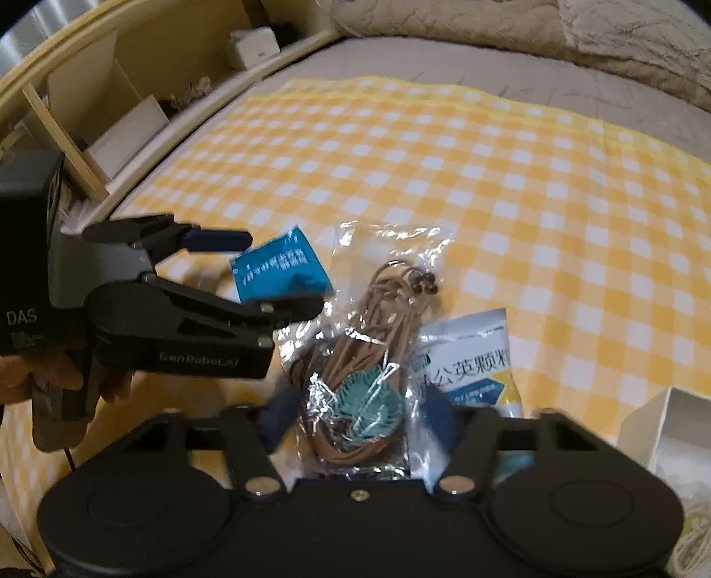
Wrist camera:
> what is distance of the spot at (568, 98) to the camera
12.7 in
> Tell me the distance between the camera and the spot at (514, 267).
8.3 in
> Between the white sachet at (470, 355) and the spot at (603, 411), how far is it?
3.5 in
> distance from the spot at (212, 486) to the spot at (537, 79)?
22.9 in
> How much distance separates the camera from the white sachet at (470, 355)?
6.6 in
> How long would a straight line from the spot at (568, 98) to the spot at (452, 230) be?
12.8 in
